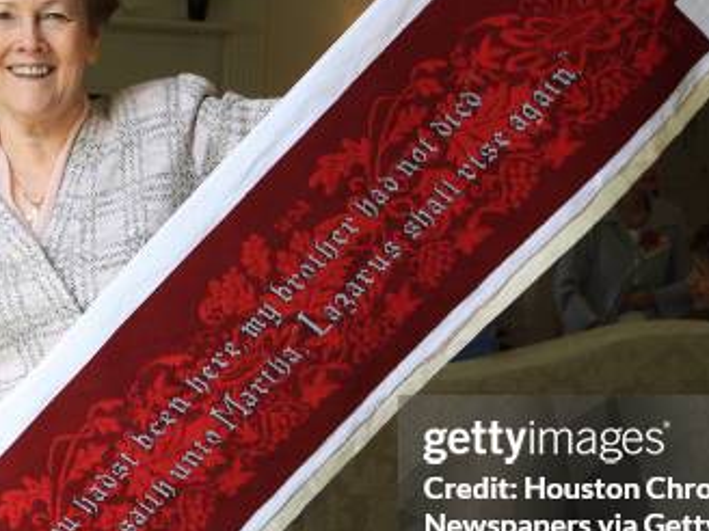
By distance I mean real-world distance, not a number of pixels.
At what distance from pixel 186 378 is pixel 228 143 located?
0.27 metres

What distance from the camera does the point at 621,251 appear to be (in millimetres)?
4368

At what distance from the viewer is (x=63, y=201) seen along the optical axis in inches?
56.2

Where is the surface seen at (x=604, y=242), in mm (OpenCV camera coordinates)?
(788, -70, 4346)

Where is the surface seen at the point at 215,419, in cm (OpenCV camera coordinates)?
(-15, 17, 146)

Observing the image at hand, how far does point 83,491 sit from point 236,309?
26 cm

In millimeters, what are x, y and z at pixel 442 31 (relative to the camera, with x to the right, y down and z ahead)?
(93, -249, 1462)

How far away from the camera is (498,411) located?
295 centimetres

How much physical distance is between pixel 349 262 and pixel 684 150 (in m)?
7.89

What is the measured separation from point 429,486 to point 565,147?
5.40 feet

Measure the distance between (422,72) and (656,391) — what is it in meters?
1.84

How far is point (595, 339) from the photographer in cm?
300

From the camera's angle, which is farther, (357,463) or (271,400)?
(357,463)

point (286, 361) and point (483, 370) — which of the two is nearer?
point (286, 361)

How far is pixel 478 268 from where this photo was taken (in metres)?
1.49

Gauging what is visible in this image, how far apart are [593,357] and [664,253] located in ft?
5.01

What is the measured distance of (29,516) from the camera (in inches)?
57.0

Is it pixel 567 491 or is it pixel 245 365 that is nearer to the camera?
pixel 245 365

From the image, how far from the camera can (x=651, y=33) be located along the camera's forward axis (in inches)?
57.1

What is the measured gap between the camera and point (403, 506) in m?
2.94

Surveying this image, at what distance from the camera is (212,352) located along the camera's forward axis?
145cm
